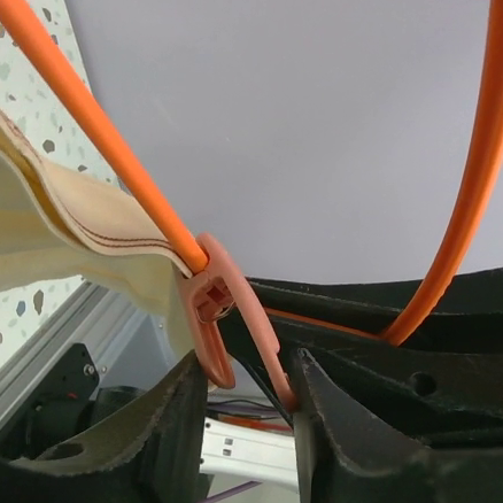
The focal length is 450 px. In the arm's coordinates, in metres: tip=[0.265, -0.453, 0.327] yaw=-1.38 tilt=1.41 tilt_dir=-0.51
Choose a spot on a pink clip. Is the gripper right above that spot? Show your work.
Pink clip: pixel (225, 308)
Spot straight below the gripper: left of the picture
Gap right in the picture ≈ 0.003 m
Gap up in the picture ≈ 0.014 m
Picture right, in the arm's axes = (cos(yaw), sin(yaw)) = (cos(-1.38), sin(-1.38)) = (0.190, -0.982)
Picture up, in the arm's axes = (-sin(yaw), cos(yaw)) = (0.982, 0.190)
Move = gap right × picture right + gap up × picture up = 0.003 × (0.190, -0.982) + 0.014 × (0.982, 0.190) = (0.014, 0.000) m
Target = tip + move = (0.265, -0.453) + (0.014, 0.000) = (0.279, -0.453) m
Distance to move = √(0.014² + 0.000²) = 0.014 m
Lined up (within 0.02 m)? 0.014 < 0.02, so yes
